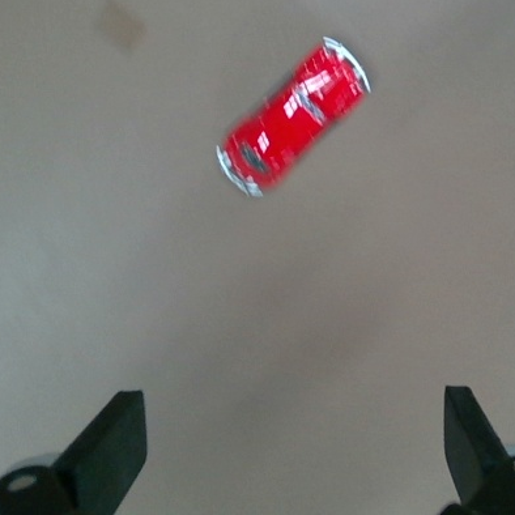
To reach the car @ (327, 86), how far do I go left or right, up or down, forward or back?
a: right 0.8 cm, up 12.8 cm, forward 19.9 cm
b: right 0.8 cm, down 12.8 cm, forward 19.9 cm
a
